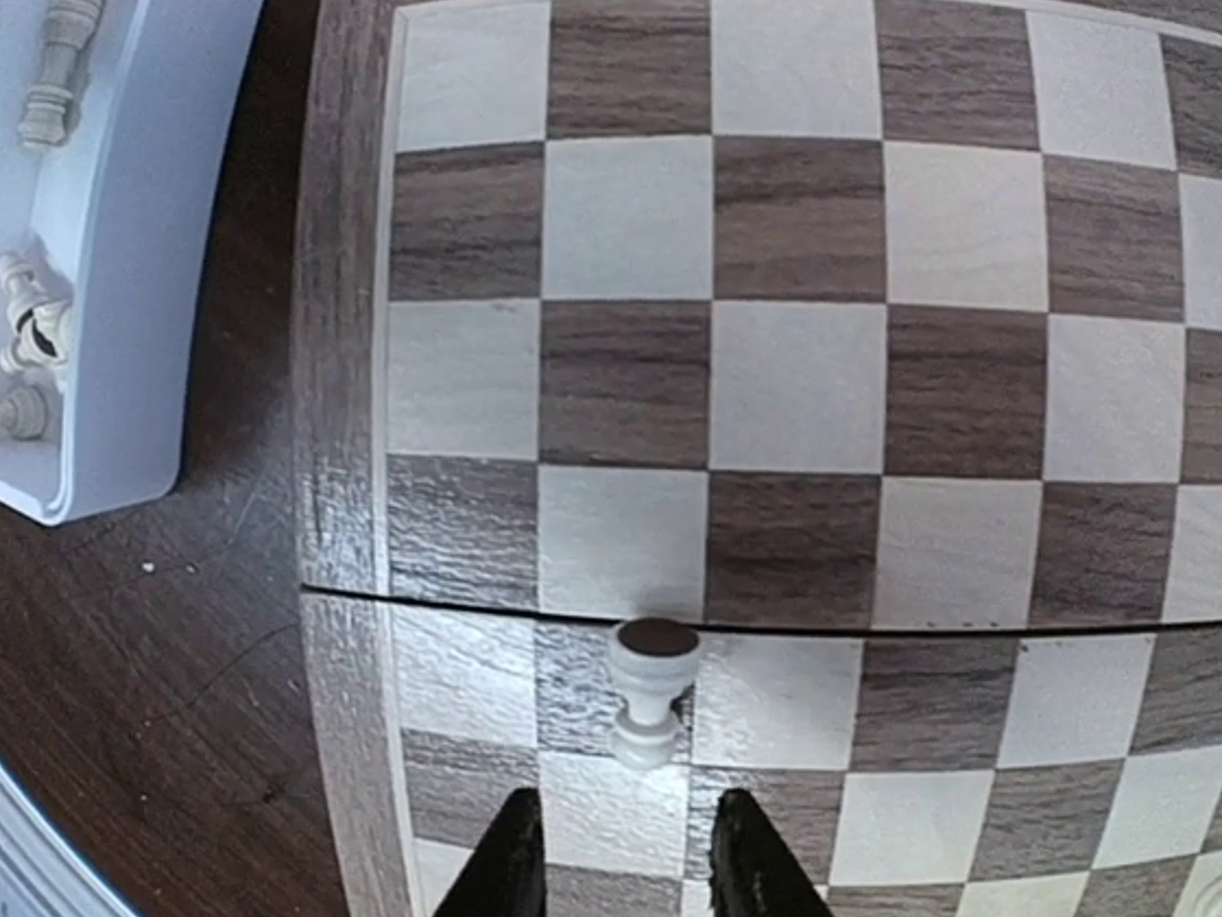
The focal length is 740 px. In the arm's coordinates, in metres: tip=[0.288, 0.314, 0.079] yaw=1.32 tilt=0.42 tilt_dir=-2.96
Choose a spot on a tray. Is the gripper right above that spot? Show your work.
Tray: pixel (149, 171)
Going straight down, the gripper lands at: (661, 730)
Offset right in the picture ≈ -0.117 m
Offset up in the picture ≈ 0.115 m
Picture right, in the arm's axes = (cos(yaw), sin(yaw)) = (cos(1.32), sin(1.32)) = (0.248, 0.969)
Picture up, in the arm's axes = (-sin(yaw), cos(yaw)) = (-0.969, 0.248)
Move = offset right × picture right + offset up × picture up = -0.117 × (0.248, 0.969) + 0.115 × (-0.969, 0.248) = (-0.140, -0.085) m
Target = tip + move = (0.288, 0.314) + (-0.140, -0.085) = (0.148, 0.229) m
Length of the move = √((-0.140)² + (-0.085)²) = 0.164 m
Lined up (within 0.02 m)? 0.164 ≥ 0.02, so no
